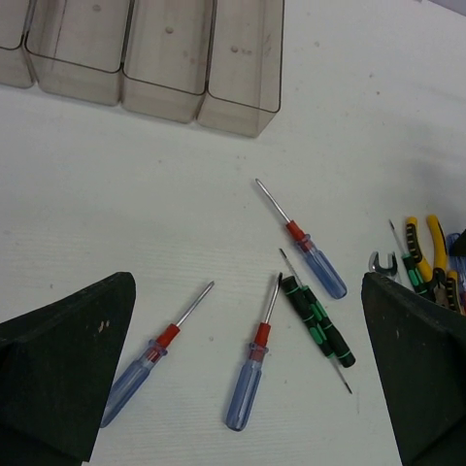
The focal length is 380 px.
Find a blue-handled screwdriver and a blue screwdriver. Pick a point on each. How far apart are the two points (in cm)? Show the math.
Blue-handled screwdriver: at (314, 256), depth ≈ 42.2 cm
Blue screwdriver: at (241, 407), depth ≈ 35.8 cm
Gap in the image plane ≈ 16.0 cm
Depth gap = 42.2 − 35.8 = 6.4 cm
Distance = √(gap in the image plane² + depth gap²) = √(16.0² + 6.4²) = 17.2 cm
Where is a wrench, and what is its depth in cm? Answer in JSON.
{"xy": [374, 259], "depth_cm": 45.9}
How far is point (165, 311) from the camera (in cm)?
36.6
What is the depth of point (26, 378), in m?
0.082
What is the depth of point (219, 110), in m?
0.388
